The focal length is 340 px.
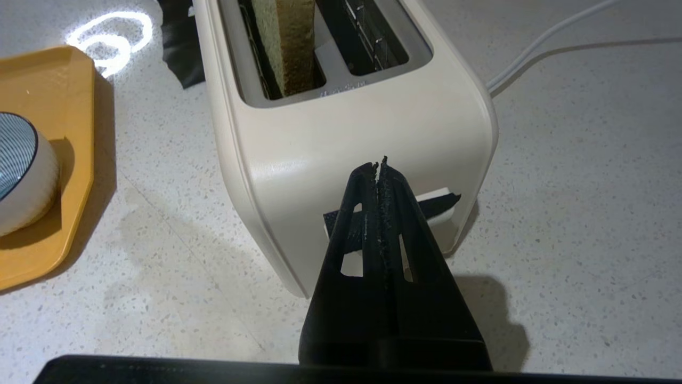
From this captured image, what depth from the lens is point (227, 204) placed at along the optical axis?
11.99 inches

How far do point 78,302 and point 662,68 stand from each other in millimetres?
615

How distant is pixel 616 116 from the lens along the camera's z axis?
35.1cm

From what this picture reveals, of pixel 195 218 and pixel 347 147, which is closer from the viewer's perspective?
pixel 347 147

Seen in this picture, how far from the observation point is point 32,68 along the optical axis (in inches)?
16.13

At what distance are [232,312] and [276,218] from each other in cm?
15.1

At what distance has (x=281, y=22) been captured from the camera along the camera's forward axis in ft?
0.51

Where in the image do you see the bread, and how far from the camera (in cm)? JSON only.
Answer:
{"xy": [285, 42], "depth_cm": 16.3}

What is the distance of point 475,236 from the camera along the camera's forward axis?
29.5 centimetres

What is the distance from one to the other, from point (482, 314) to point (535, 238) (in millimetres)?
83

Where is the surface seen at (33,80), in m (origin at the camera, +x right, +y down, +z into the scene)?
(-0.361, -0.133, 0.401)

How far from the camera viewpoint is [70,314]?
270 mm

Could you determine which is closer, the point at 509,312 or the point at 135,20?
the point at 509,312

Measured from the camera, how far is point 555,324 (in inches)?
10.06

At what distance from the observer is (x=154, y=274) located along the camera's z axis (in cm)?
27.9

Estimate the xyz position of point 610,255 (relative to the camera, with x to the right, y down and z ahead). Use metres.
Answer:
(0.220, 0.050, 0.280)

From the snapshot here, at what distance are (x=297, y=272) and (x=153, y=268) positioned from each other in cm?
15.9

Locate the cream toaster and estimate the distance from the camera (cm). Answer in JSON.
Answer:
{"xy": [341, 139], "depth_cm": 14.0}

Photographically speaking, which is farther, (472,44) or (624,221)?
(472,44)
